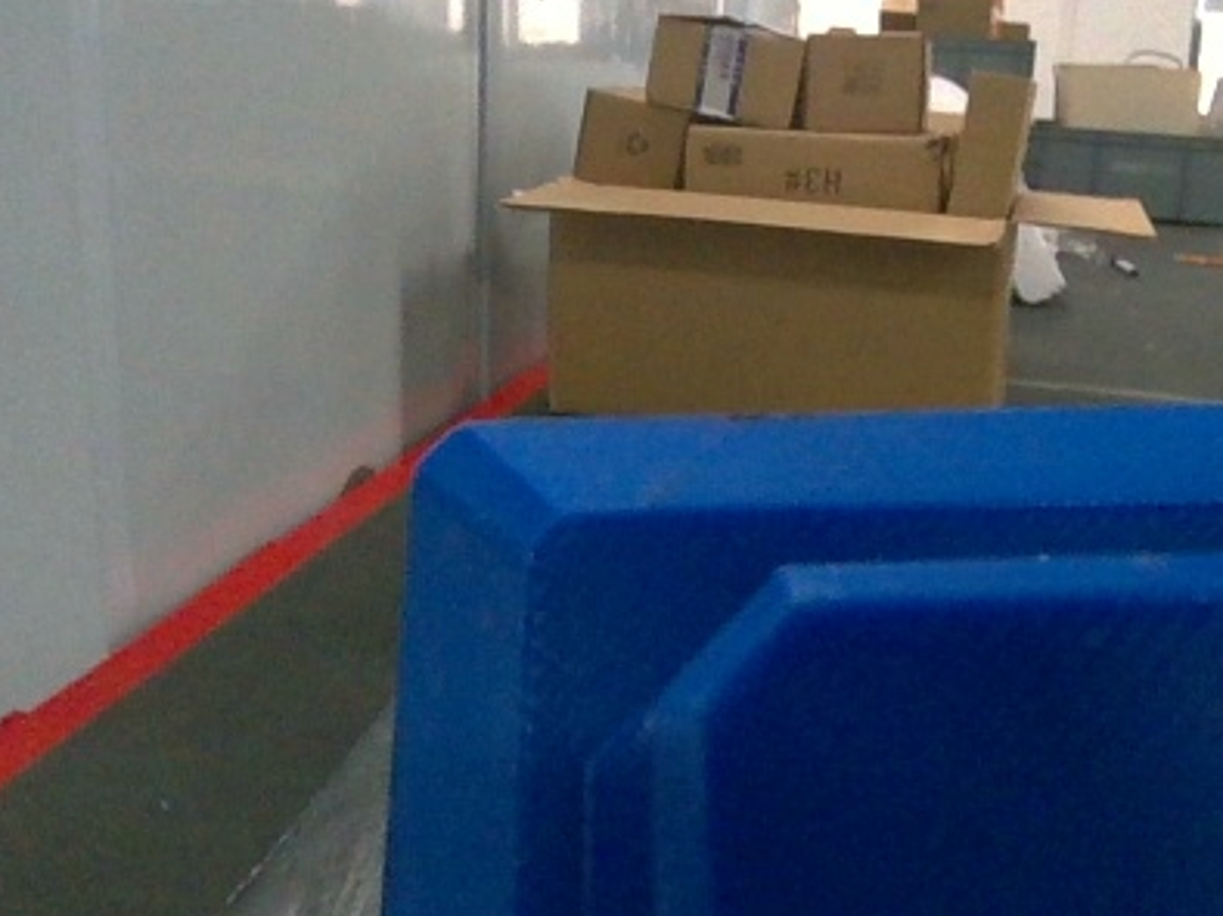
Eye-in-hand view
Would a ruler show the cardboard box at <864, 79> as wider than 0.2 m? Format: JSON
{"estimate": false}

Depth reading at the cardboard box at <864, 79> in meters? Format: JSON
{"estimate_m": 1.25}

